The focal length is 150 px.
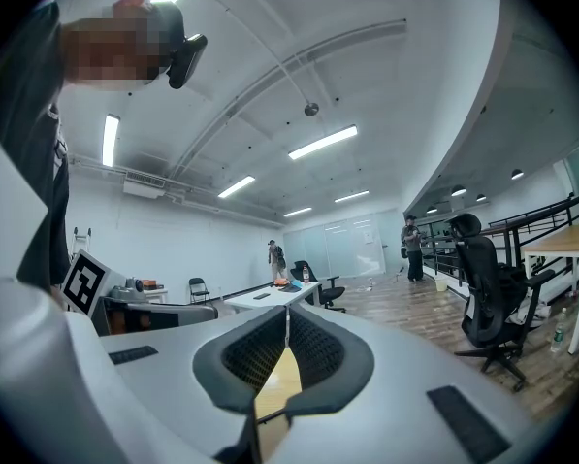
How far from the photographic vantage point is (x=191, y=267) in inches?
148.47

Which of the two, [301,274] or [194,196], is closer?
[301,274]

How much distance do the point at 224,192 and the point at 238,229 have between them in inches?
87.23

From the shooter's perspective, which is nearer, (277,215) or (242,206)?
(242,206)

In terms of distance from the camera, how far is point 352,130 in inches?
76.72

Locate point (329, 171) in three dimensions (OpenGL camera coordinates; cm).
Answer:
(135.0, 206.1, -467.8)

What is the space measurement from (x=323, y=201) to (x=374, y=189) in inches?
91.47

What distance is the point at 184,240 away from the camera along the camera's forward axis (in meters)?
3.783

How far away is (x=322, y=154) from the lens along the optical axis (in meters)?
3.790

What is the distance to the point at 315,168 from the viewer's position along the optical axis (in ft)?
14.503

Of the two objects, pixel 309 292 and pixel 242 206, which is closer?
pixel 309 292

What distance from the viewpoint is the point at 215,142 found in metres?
2.796

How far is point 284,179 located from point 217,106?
3.265 metres

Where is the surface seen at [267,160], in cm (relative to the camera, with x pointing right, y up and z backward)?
(-61.6, 197.9, -380.4)

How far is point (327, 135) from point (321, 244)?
16.205 feet

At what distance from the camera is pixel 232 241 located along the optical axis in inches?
203.48

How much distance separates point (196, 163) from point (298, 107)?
287.6 centimetres

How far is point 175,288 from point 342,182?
6739 mm

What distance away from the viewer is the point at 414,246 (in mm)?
3078

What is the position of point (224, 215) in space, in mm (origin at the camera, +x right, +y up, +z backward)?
(-2391, 592, -5114)

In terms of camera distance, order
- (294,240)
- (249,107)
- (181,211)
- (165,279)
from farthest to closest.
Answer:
(294,240), (181,211), (165,279), (249,107)

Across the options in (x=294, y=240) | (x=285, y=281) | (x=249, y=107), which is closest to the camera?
(x=285, y=281)

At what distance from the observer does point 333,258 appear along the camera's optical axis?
614.4 centimetres
